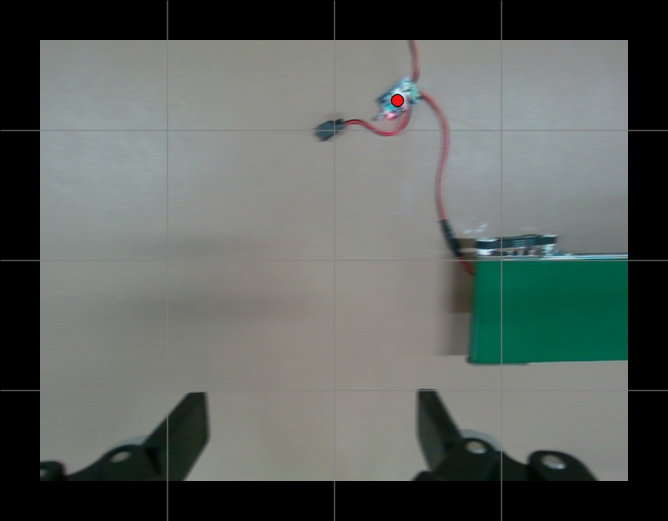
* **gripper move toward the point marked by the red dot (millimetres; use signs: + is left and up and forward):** [-92, 255, 337]
